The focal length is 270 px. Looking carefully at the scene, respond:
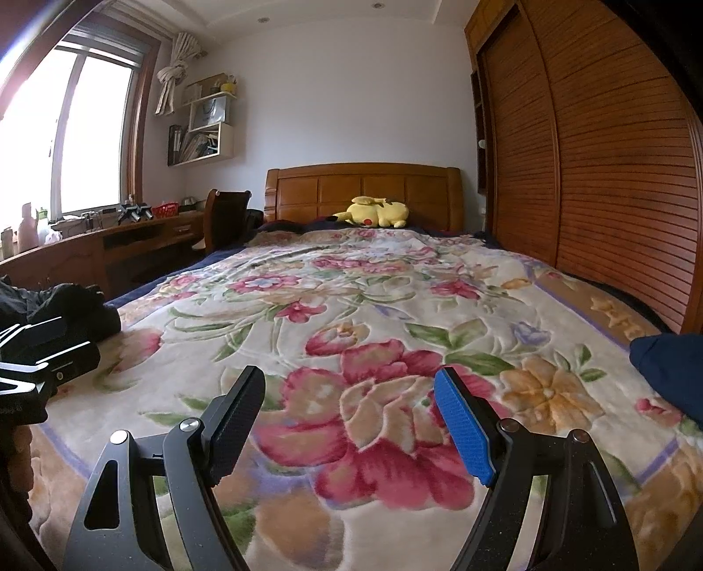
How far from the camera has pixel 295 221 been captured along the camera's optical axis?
1847mm

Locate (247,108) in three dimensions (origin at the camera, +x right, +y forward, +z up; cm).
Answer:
(-84.2, 168.8, 157.3)

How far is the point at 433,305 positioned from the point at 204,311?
49.9 cm

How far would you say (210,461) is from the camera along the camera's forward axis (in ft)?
0.199

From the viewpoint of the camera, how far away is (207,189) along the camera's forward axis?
6.368 feet

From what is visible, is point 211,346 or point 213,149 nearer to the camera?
point 211,346

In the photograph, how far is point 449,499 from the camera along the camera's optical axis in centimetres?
15.8

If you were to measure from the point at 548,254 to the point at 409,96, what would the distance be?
61.40 inches

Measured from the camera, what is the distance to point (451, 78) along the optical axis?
4.828ft

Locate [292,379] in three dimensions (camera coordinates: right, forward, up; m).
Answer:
(-0.075, 0.336, -0.103)

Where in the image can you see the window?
[79,131]

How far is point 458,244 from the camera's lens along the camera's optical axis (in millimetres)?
1347

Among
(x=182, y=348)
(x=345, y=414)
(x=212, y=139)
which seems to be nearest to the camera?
(x=345, y=414)

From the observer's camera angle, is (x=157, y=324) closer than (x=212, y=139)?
Yes

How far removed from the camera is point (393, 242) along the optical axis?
1400 millimetres

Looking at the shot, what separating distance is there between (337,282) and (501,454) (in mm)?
691

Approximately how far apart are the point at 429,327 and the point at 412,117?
1.861 m

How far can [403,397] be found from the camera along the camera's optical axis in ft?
0.968
